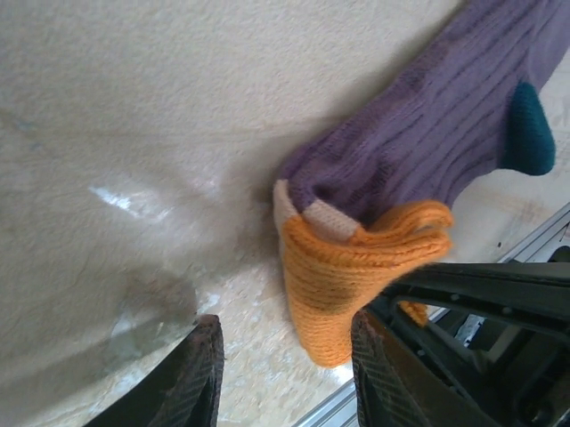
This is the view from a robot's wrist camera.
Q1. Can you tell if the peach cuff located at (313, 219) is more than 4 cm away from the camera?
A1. yes

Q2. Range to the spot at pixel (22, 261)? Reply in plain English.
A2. Maybe 6.5 cm.

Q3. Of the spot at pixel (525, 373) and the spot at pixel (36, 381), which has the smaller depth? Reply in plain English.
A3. The spot at pixel (36, 381) sits closer.

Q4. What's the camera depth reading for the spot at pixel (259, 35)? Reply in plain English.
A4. Estimated at 7.7 cm.

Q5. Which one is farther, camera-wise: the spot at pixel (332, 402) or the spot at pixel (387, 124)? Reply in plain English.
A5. The spot at pixel (332, 402) is more distant.

